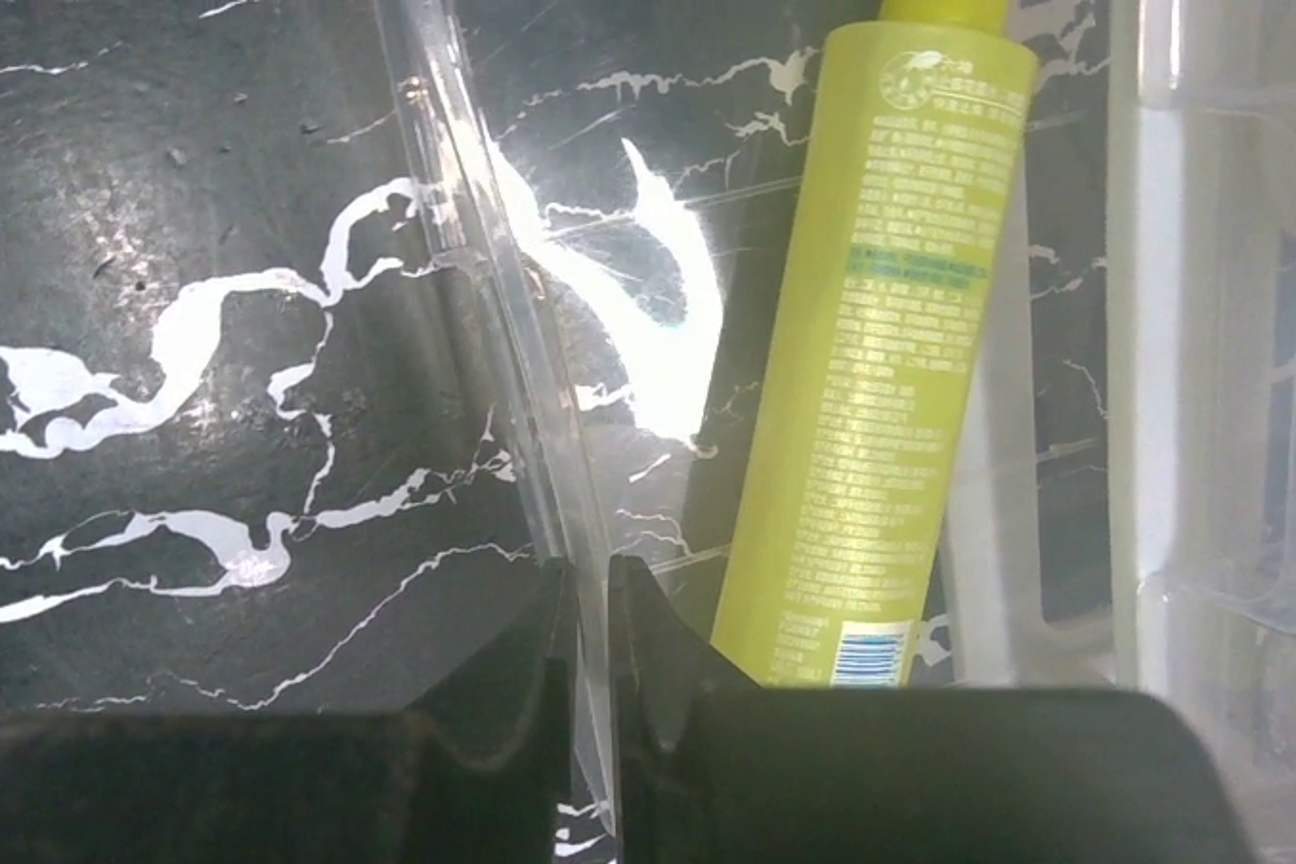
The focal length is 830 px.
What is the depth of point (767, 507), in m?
0.18
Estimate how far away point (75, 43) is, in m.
0.15
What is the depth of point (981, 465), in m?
0.22
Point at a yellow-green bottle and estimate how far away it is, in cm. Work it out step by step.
Location: (924, 71)
Edge pixels: (776, 319), (973, 359)
Size in pixels = √((973 - 776)² + (359 - 319)²) = 201 px
True size ≈ 4.0 cm
Distance from the camera = focal length · true size / size in pixels = 830 · 4.0 / 201 = 16.5 cm
